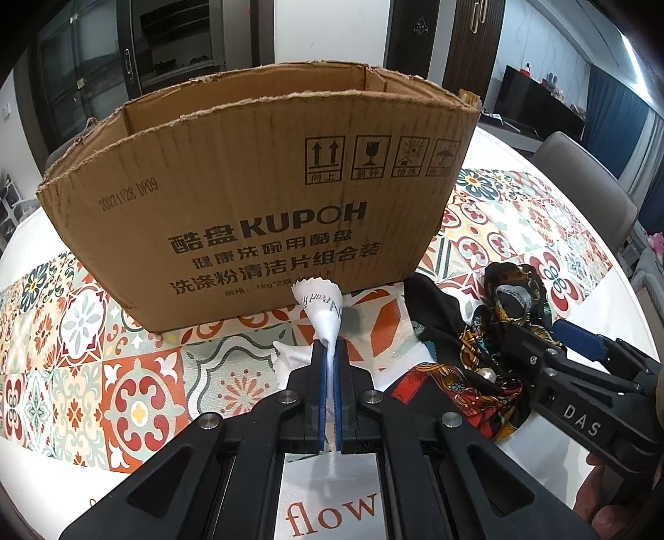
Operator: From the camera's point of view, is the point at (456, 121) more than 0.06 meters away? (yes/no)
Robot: yes
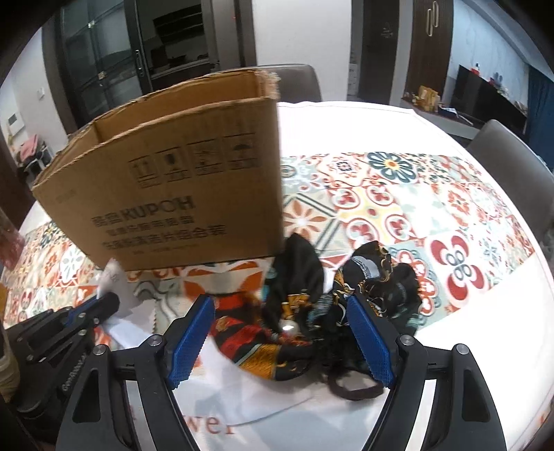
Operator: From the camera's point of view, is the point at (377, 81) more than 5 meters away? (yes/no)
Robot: no
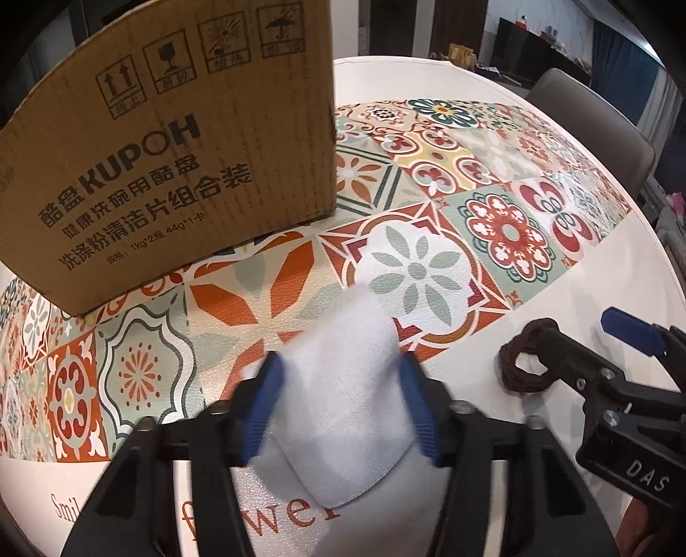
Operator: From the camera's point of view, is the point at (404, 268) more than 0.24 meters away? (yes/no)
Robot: no
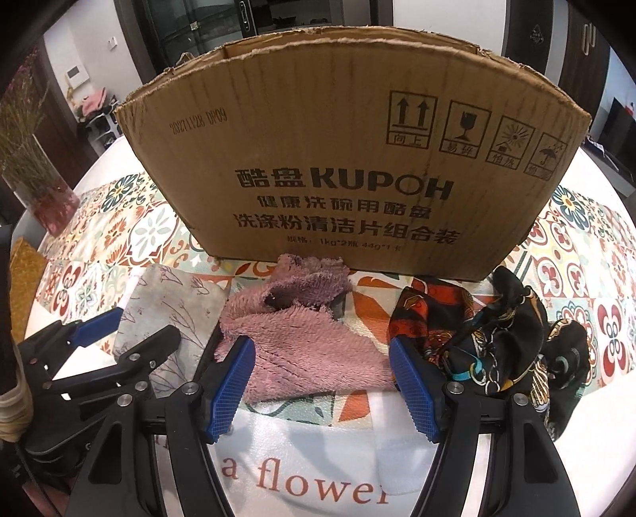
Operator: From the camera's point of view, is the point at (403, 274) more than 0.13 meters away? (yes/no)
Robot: yes
